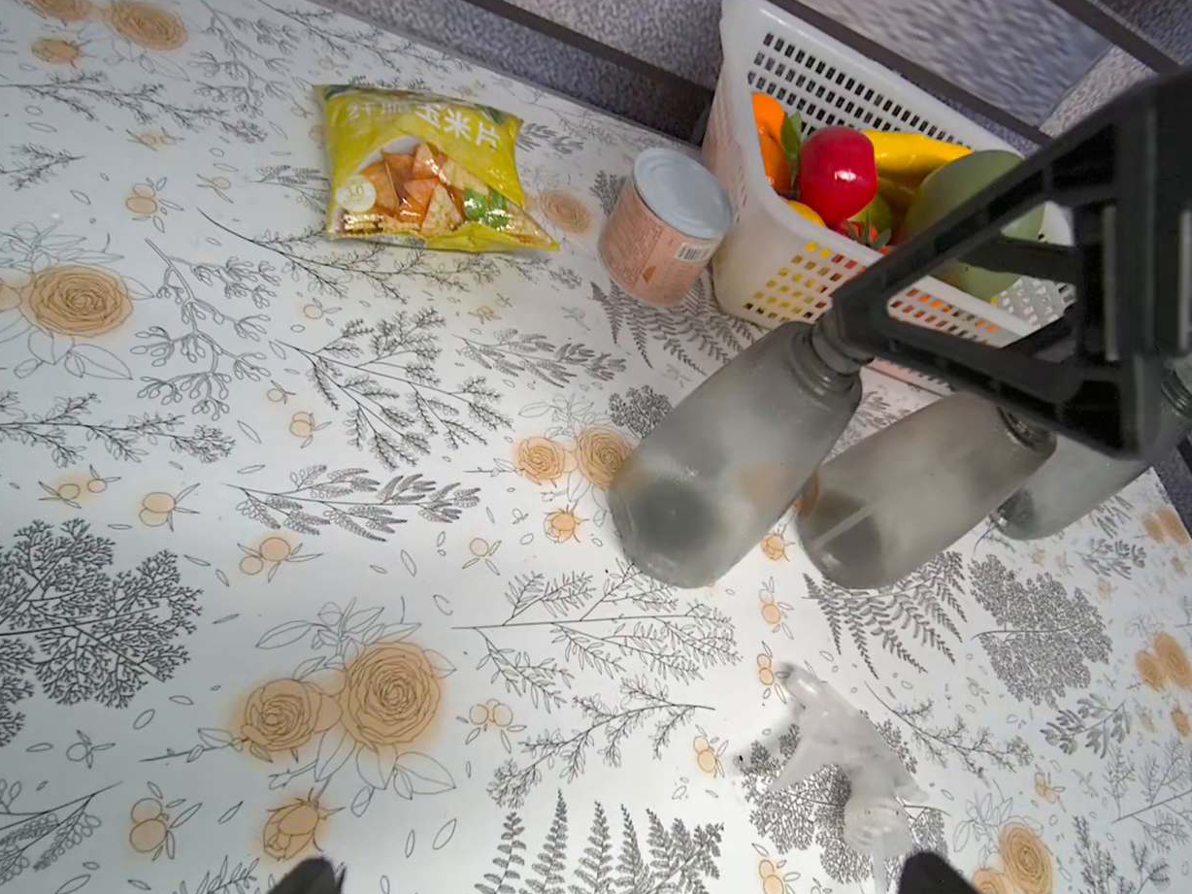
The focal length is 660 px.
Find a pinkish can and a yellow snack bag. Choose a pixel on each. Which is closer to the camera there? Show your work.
Pinkish can: pixel (670, 217), depth ≈ 41.2 cm
Yellow snack bag: pixel (423, 153), depth ≈ 36.4 cm
Compare the depths: 36.4 < 41.2
Closer: yellow snack bag
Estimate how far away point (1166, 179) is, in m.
0.112
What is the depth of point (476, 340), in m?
0.381
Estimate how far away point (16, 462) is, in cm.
25.7
